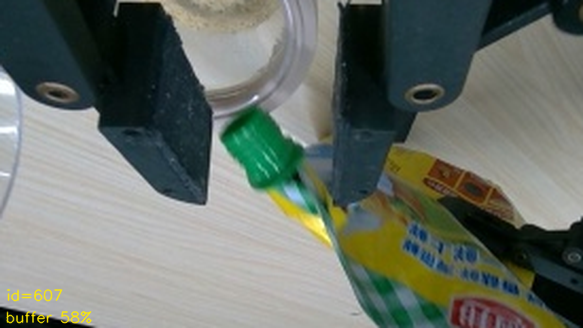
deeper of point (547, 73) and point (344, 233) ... point (547, 73)
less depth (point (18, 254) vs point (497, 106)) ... point (497, 106)
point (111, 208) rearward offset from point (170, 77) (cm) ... 28
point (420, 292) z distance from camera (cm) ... 15
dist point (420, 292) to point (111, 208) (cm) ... 28
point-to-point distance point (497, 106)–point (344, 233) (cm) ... 18
